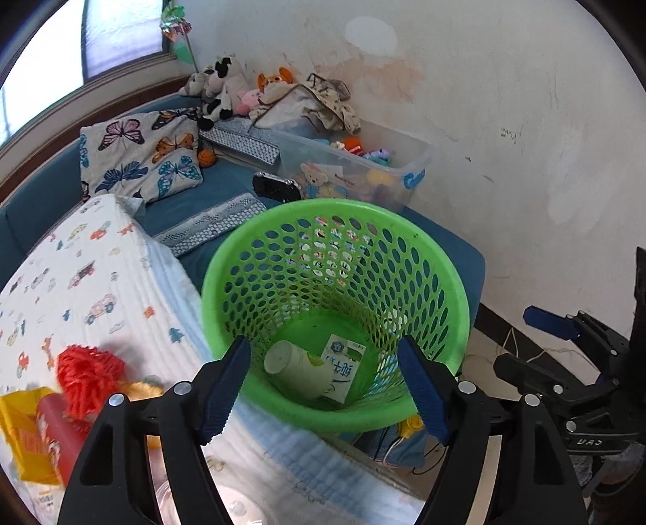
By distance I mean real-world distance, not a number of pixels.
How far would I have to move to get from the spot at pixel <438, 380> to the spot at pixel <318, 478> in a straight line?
12.7 cm.
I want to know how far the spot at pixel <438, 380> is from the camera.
7.6 cm.
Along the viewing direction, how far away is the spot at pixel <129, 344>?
17.5 cm.
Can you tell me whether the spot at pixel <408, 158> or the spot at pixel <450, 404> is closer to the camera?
The spot at pixel <450, 404>.
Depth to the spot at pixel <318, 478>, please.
13.1 cm.
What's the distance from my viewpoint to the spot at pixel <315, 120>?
75.2 cm.
